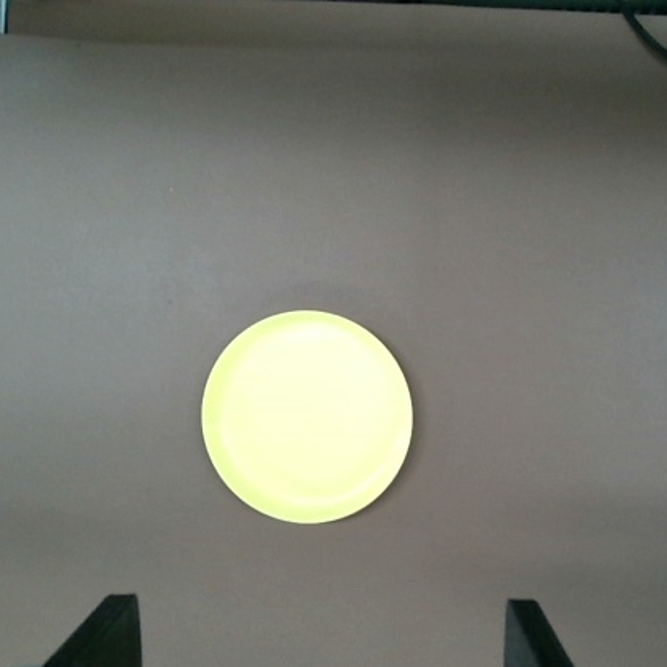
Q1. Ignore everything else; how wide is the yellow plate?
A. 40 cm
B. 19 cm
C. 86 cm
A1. B

